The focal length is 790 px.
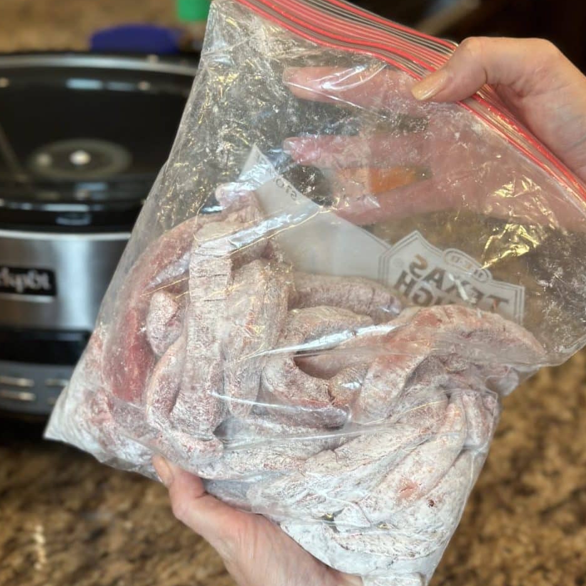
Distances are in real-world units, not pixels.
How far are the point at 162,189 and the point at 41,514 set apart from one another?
1.31ft

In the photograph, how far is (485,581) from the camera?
785 millimetres

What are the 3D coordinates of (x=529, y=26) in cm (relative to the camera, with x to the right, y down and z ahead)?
(70, -79, 236)

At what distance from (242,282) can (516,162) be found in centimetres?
22

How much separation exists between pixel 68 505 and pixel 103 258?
270 mm

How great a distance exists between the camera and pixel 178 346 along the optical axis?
56 centimetres

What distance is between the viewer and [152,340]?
1.90ft

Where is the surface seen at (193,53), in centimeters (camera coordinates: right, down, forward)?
(-15, -35, 117)

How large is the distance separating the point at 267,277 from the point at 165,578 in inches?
14.6

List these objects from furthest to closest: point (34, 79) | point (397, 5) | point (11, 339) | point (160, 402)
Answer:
point (397, 5)
point (34, 79)
point (11, 339)
point (160, 402)

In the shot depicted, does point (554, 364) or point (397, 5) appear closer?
point (554, 364)

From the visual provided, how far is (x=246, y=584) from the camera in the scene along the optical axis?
667mm

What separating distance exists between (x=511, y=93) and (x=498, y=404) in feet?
0.86

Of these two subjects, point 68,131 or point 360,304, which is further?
point 68,131

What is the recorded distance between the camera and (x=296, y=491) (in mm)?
560

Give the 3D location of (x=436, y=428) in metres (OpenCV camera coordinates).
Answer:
(0.10, 0.09, 0.55)

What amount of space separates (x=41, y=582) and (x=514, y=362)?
49cm

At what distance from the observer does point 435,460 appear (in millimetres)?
540

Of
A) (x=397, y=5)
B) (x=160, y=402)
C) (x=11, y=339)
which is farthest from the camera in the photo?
(x=397, y=5)

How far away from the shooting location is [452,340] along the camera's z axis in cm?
57

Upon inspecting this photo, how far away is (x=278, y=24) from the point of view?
2.02 feet

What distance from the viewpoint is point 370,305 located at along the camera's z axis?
0.61m

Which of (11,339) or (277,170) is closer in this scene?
(277,170)
